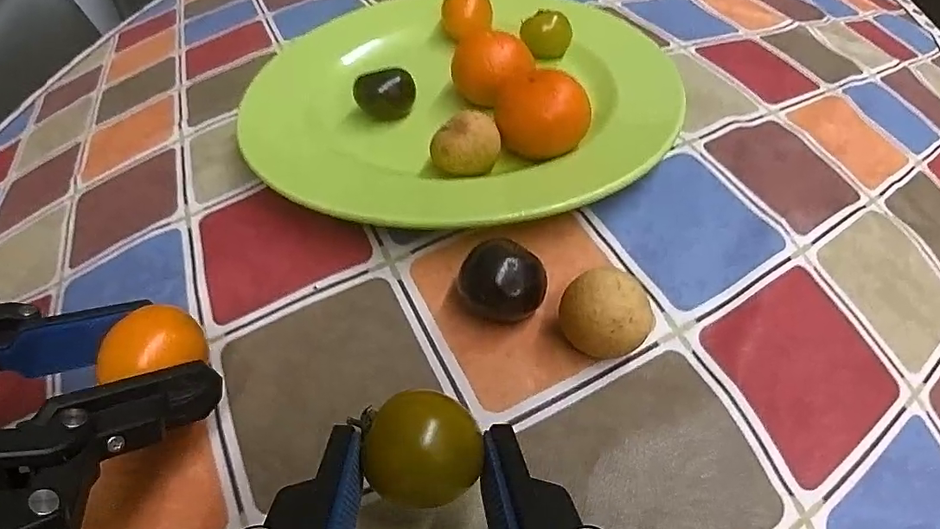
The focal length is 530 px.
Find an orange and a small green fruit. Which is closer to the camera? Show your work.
Orange: at (151, 343), depth ≈ 14.0 cm
Small green fruit: at (422, 460), depth ≈ 10.7 cm
Compare the depths: 10.7 < 14.0
Answer: small green fruit
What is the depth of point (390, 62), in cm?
28.5
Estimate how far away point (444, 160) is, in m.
0.204
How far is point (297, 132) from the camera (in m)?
0.239
